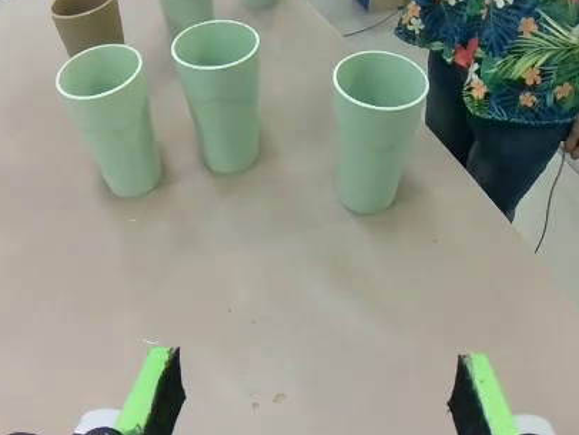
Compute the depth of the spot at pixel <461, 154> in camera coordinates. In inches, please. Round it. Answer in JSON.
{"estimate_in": 43}
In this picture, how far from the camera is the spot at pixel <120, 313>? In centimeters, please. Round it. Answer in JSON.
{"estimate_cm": 48}
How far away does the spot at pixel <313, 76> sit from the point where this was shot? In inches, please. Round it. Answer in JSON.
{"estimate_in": 28}
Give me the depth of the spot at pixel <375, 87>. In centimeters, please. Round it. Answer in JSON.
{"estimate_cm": 49}
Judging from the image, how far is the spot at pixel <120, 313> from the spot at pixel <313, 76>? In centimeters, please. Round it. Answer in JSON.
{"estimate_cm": 42}
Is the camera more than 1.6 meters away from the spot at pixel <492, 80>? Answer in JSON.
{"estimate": false}
